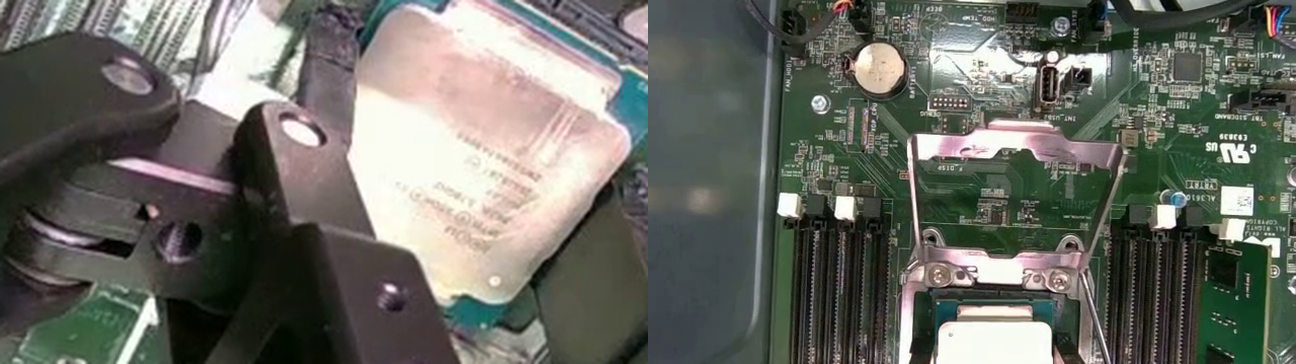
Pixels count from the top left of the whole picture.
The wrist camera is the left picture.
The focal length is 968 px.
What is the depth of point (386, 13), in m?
0.137
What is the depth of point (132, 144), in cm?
10.3
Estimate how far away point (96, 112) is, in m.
0.097
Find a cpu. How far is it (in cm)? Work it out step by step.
Position in the image: (481, 188)
Endpoints: (361, 46), (582, 217)
Span in the image = sqrt((582 - 361)^2 + (217 - 46)^2) = 279 px
Real span: about 4.3 cm
Distance from the camera = focal length * real span / span in the image = 968 * 4.3 / 279 = 14.9 cm
